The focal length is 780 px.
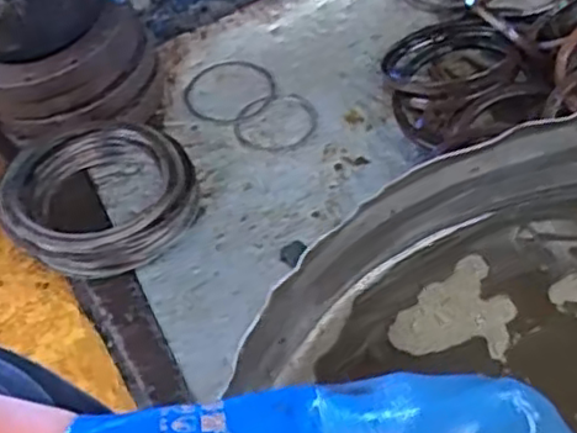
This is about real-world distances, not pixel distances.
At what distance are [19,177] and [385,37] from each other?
579 millimetres

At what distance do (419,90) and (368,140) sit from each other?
0.09 meters

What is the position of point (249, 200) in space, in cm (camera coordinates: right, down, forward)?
(-4.9, -2.0, 97.7)

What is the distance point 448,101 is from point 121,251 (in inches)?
18.50

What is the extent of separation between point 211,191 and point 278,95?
0.632ft

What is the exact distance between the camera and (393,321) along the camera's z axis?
0.53m

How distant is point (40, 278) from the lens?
3.091ft

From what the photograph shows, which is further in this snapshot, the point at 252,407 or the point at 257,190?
the point at 257,190

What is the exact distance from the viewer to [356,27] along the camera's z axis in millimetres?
1190

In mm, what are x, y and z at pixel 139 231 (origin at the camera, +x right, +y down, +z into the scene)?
(-165, 16, 863)

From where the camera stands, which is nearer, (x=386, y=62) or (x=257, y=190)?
(x=257, y=190)

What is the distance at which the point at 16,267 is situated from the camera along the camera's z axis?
963 mm

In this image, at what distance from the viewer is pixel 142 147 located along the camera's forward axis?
100.1 cm

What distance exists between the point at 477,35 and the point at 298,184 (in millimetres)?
340

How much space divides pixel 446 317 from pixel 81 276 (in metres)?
0.49

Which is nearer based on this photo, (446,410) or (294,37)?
(446,410)

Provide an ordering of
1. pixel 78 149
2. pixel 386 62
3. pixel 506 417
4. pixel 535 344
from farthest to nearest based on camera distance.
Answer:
1. pixel 386 62
2. pixel 78 149
3. pixel 535 344
4. pixel 506 417

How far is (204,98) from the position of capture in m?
1.10

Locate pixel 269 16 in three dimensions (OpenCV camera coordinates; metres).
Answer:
(-0.029, -0.304, 1.189)

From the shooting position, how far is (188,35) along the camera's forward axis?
1154 millimetres

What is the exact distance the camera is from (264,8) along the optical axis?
1.20 metres

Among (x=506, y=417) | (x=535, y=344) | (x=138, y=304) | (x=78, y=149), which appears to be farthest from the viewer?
(x=78, y=149)

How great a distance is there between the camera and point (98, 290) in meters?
0.89
